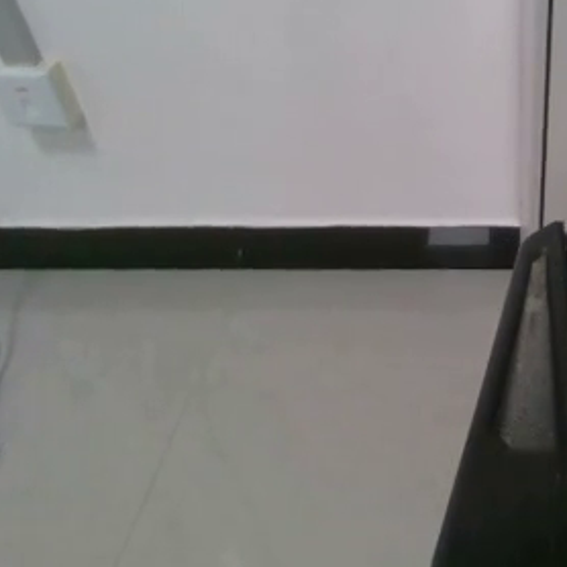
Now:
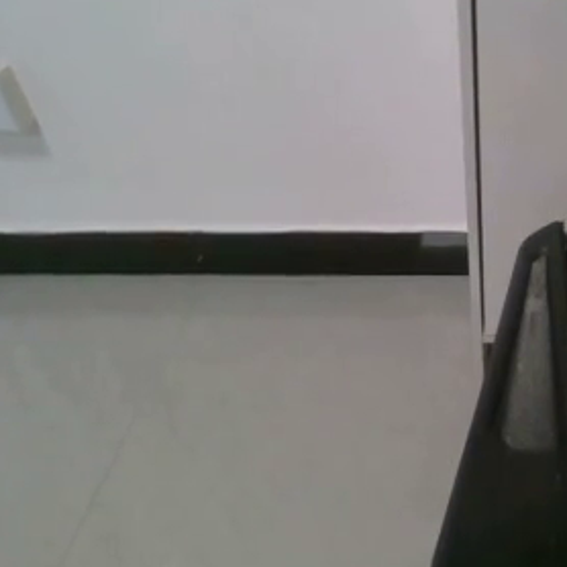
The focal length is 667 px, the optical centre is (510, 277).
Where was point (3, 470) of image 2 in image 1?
[58, 461]
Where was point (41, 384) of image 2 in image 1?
[90, 377]
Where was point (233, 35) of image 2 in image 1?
[283, 31]
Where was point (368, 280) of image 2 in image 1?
[407, 274]
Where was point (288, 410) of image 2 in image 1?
[336, 403]
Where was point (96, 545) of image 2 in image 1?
[155, 535]
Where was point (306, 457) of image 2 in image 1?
[357, 449]
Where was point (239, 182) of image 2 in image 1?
[283, 177]
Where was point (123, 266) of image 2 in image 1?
[165, 261]
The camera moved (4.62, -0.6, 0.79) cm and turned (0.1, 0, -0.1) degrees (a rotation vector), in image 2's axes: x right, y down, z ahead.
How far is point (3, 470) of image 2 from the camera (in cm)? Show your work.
Same point in image 1: (58, 461)
Lens distortion: too large to triangulate
Depth by eye ≈ 61.2 cm
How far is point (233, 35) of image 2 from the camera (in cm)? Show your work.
Same point in image 1: (283, 31)
Lens distortion: small
With the camera's turn undone = (283, 31) rotated by (-0.1, 0, 0.1) degrees = (284, 32)
Parallax in x = 284 − 233 = 51 px
Pixels from centre = 284 − 510 = -226 px
Depth = (focal length × move right − pixels from centre × move ahead) / parallax = (667 × 4.62 − (-226) × 0.79) / 51 = (3081.54 − (-178.54)) / 51 = 3260.08 / 51 = 63.9 cm
